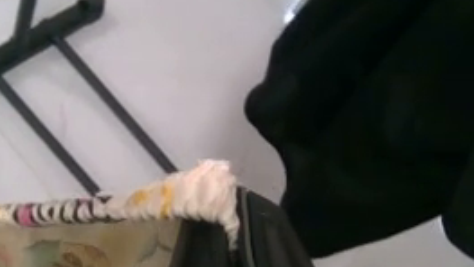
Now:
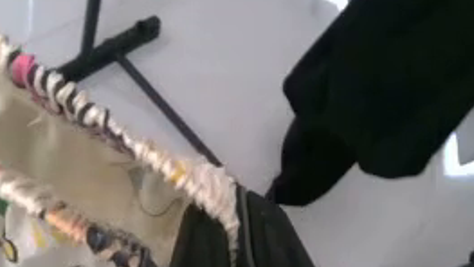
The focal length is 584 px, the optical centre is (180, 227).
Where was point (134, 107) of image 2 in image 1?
[73, 99]
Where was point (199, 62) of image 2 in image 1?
[146, 47]
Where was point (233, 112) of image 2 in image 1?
[185, 106]
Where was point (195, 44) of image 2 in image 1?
[142, 26]
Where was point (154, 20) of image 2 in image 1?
out of view
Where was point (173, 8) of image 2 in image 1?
out of view
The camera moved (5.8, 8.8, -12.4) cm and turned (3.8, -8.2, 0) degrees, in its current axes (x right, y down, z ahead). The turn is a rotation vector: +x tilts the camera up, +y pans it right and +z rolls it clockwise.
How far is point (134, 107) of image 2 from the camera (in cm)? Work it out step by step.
In image 1: (73, 99)
Lens distortion: small
With the camera's turn undone = (73, 99) rotated by (-3.8, 8.2, 0) degrees = (159, 141)
Parallax in y = 141 - 107 = 34 px
Pixels from centre = 141 - 227 = -86 px
Depth = (focal length × move down - pixels from centre × move ahead) / parallax = (584 × 8.8 - (-86) × (-12.4)) / 34 = (5139.2 - 1066.4) / 34 = 4072.8 / 34 = 119.8 cm
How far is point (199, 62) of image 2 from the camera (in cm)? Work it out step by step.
In image 1: (146, 47)
Lens distortion: small
With the camera's turn undone = (146, 47) rotated by (-3.8, 8.2, 0) degrees = (230, 88)
Parallax in x = 230 - 199 = 31 px
Pixels from centre = 230 - 180 = 50 px
Depth = (focal length × move right - pixels from centre × move ahead) / parallax = (584 × 5.8 - 50 × (-12.4)) / 31 = (3387.2 - (-620)) / 31 = 4007.2 / 31 = 129.3 cm
